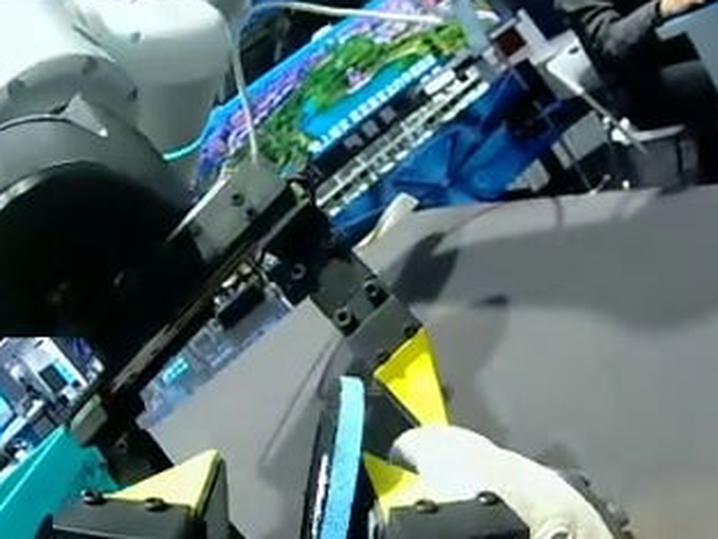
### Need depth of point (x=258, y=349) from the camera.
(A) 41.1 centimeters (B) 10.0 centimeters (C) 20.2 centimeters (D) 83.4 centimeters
D

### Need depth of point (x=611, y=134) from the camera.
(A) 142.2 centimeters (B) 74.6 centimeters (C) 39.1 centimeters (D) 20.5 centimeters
A

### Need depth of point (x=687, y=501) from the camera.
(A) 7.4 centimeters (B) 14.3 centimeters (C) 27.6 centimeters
B

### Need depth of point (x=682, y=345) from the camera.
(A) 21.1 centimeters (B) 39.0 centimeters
A

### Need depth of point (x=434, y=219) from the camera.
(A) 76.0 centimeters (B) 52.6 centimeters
A

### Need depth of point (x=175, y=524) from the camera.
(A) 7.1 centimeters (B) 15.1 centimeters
A

